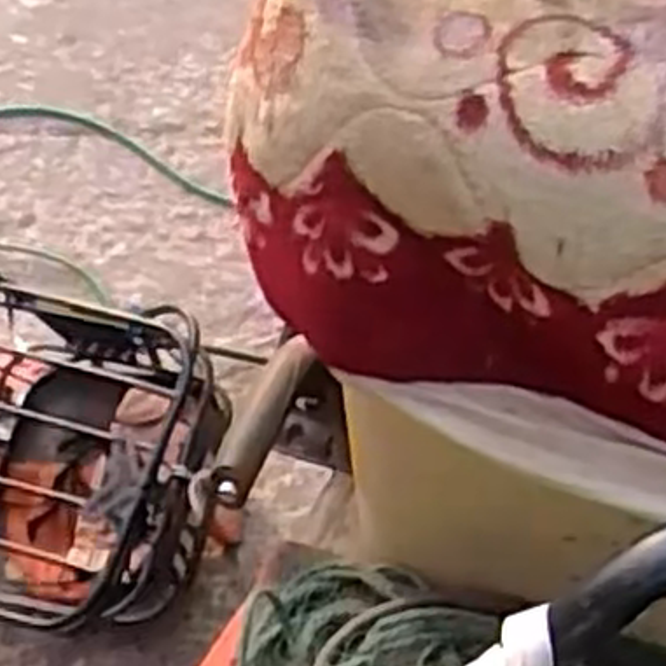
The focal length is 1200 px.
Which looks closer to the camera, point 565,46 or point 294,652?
point 565,46

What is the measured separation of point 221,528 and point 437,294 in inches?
28.58

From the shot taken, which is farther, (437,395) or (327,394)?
(327,394)

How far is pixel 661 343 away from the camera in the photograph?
19.18 inches

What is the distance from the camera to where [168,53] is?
1.804m

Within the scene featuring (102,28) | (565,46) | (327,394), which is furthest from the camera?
(102,28)

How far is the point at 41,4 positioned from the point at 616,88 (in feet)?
5.362

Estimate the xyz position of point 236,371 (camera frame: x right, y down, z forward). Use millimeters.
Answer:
(-109, 45, 1381)

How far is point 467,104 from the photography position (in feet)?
1.632

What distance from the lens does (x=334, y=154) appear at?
1.717ft

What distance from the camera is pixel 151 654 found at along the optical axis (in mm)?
1165

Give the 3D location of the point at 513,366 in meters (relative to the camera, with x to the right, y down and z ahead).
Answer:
(0.083, 0.016, 0.548)

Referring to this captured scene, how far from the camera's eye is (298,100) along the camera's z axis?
0.534m

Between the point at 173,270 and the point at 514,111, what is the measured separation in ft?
3.569

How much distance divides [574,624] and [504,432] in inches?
6.88

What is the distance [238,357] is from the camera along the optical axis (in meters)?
1.384

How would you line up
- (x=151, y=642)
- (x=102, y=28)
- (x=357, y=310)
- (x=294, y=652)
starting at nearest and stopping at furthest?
(x=357, y=310) → (x=294, y=652) → (x=151, y=642) → (x=102, y=28)

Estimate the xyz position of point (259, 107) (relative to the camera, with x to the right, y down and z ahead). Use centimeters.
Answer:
(-3.2, -10.1, 55.0)

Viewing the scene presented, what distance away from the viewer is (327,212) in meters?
0.536

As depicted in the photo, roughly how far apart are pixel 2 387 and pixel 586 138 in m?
0.893

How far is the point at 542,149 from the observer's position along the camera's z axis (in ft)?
1.586

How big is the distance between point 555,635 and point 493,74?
23.2cm

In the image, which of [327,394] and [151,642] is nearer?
[327,394]
